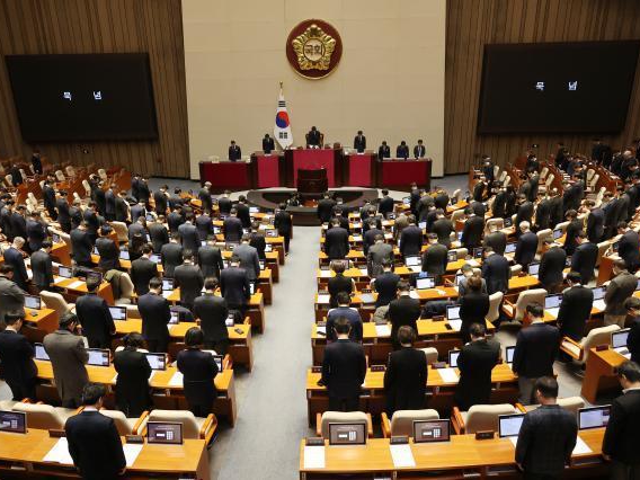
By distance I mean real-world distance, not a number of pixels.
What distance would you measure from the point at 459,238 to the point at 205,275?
20.7ft

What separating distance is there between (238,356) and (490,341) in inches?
139

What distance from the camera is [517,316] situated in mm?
7861

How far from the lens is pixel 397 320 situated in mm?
6416

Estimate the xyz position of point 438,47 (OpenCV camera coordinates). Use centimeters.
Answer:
(423, -684, 1883)

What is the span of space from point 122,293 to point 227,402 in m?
3.71

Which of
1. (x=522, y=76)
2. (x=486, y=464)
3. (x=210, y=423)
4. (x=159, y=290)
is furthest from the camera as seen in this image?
(x=522, y=76)

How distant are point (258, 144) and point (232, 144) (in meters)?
2.13

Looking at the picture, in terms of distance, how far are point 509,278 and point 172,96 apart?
15686mm

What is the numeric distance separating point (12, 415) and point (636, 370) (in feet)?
18.1

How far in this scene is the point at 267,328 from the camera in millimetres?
9017

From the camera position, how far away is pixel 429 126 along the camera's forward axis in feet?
64.7

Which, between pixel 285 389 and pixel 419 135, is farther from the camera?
pixel 419 135

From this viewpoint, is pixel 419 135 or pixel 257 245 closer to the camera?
pixel 257 245

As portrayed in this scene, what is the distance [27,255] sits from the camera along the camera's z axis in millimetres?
10857

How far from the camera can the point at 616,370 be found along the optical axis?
4410mm

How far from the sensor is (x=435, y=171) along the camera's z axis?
20220 mm

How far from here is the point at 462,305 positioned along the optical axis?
663cm

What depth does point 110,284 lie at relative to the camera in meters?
8.89

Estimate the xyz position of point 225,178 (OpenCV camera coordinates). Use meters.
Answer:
(-3.27, -2.13, 18.23)

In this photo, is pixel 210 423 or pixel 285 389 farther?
pixel 285 389

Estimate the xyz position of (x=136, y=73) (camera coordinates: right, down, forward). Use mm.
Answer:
(-6863, -6227, 19603)

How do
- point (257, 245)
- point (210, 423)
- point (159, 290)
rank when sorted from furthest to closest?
point (257, 245) → point (159, 290) → point (210, 423)
